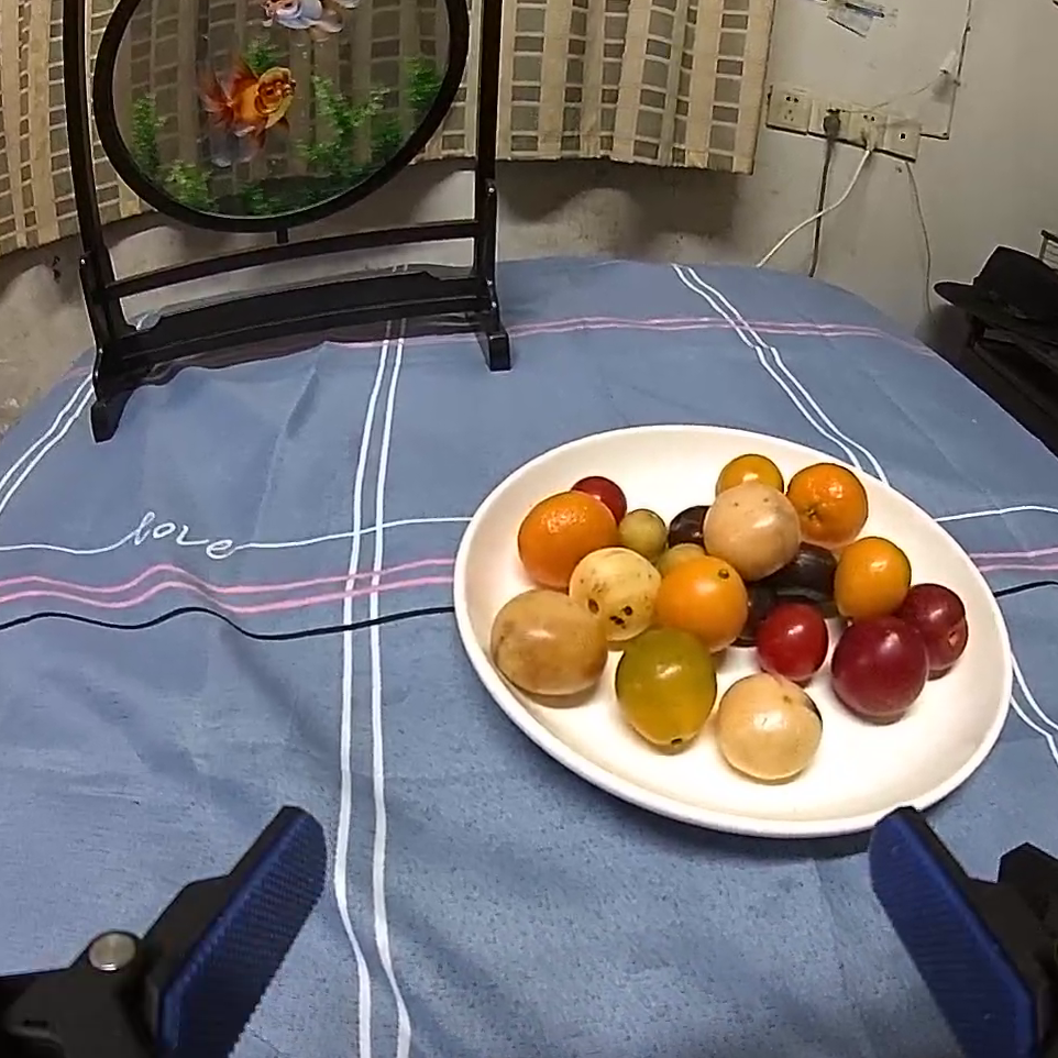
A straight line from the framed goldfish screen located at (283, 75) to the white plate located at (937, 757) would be 60.8cm long.
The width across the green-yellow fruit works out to 3.8cm.
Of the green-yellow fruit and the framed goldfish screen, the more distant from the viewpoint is the framed goldfish screen.
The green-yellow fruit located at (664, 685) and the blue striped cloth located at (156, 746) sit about 20.9cm from each other.
